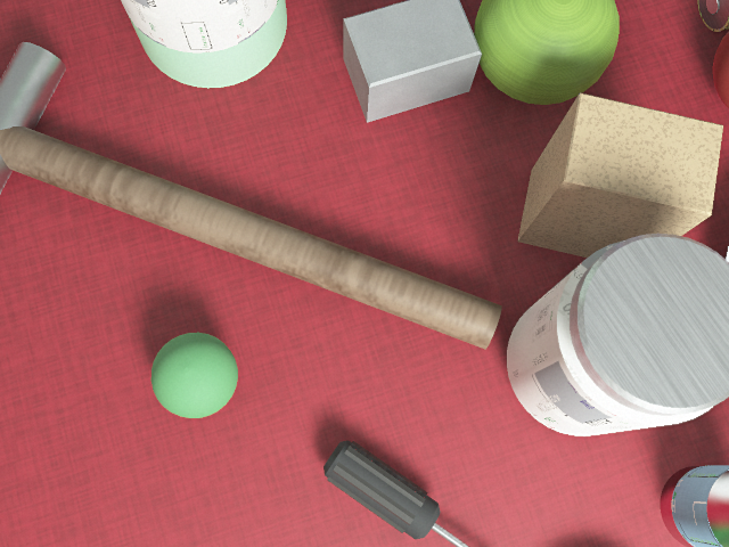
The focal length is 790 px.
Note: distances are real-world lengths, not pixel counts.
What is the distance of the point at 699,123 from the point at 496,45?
0.113m

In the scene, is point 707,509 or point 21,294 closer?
point 707,509

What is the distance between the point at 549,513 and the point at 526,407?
0.055 metres

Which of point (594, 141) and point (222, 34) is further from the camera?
point (222, 34)

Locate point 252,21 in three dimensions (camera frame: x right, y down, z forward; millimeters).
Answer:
(-59, -132, 413)

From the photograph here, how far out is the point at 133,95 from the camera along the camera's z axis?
0.458 meters

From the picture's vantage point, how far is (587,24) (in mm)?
400

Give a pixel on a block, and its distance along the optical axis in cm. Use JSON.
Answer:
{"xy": [409, 55], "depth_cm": 41.8}

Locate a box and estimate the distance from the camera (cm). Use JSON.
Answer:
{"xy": [620, 177], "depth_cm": 35.0}

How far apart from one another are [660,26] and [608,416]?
0.888ft

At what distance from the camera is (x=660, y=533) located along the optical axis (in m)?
0.407

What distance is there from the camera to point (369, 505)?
0.391 metres

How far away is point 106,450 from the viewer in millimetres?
409

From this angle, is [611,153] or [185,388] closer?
[611,153]

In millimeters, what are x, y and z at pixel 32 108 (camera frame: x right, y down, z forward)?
(-182, -90, 434)

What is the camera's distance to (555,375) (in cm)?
33.7

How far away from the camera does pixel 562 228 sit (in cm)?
40.6

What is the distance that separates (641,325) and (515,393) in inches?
4.91

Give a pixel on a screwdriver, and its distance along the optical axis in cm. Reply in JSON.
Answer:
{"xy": [385, 491], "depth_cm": 38.7}

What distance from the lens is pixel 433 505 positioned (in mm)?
389

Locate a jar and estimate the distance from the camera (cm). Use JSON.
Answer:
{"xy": [627, 339], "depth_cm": 30.0}
